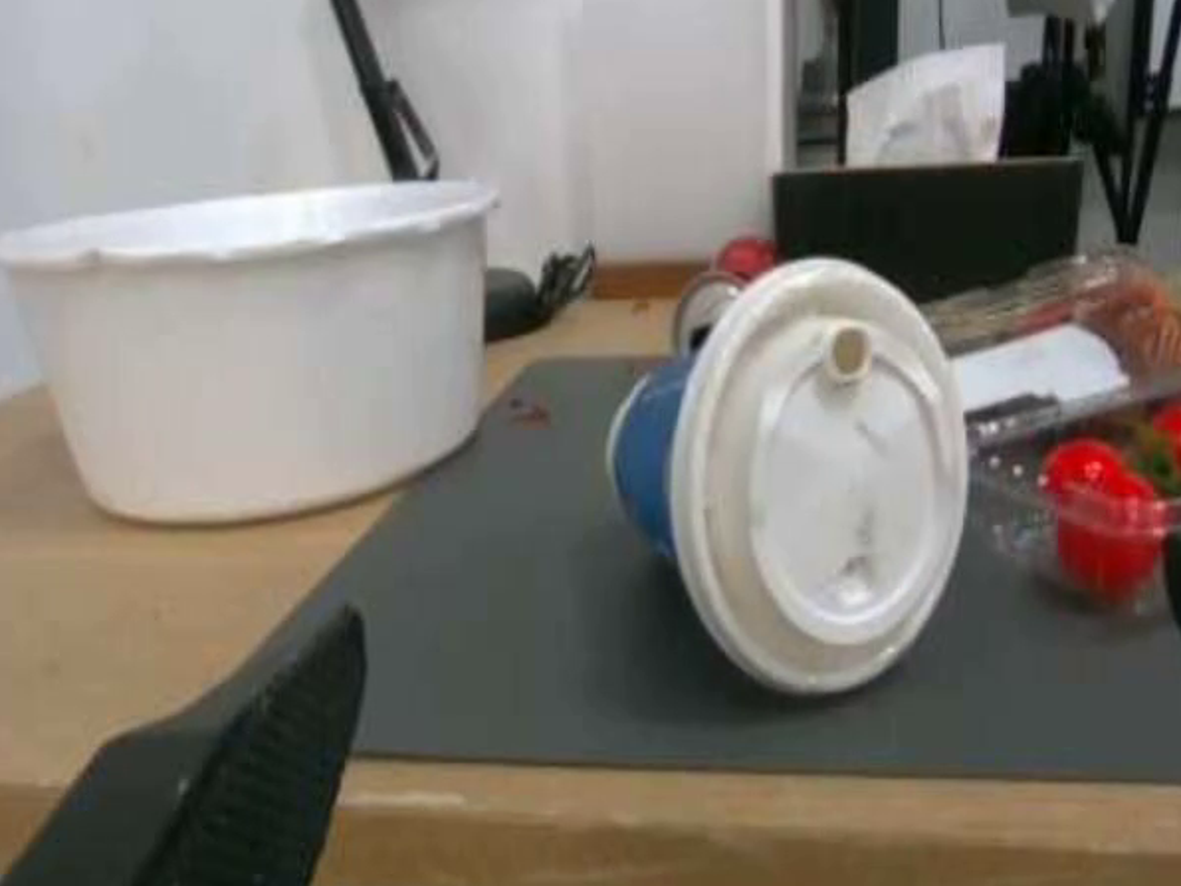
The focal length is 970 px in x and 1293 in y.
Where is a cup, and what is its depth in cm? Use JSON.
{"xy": [797, 470], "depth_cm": 24.8}
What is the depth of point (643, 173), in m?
0.798
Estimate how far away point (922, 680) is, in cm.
27.6
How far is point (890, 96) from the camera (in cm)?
76.2
